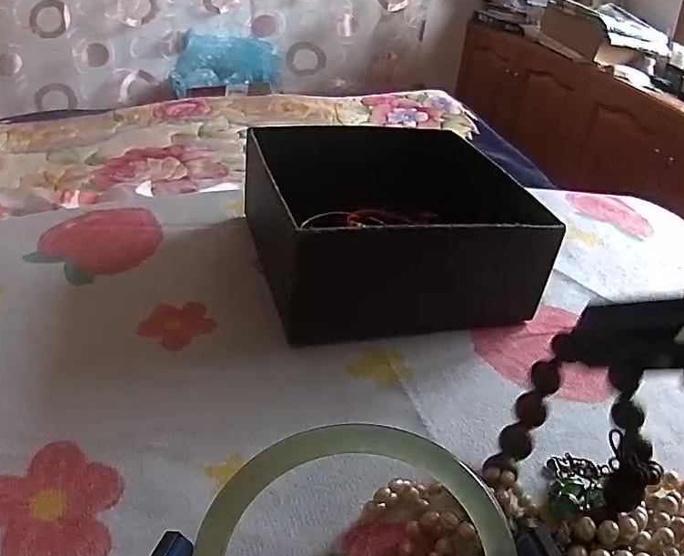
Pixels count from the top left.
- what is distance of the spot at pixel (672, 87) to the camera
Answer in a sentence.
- I'd estimate 157.3 centimetres.
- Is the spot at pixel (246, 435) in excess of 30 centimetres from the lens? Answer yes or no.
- No.
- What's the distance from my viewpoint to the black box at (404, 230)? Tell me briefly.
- 22.0 centimetres.
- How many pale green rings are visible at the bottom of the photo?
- One
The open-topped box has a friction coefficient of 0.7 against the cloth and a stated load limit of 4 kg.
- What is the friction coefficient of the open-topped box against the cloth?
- 0.7
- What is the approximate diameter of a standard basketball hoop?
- A standard basketball hoop has an inside diameter of approximately 45 centimetres (18 inches).
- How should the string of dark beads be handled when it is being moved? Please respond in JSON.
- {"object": "string of dark beads", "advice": ["grip it gently but securely", "lift it slowly to avoid snagging nearby strands", "do not pull hard on the cord"]}
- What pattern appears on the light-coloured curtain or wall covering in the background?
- Rings or circles
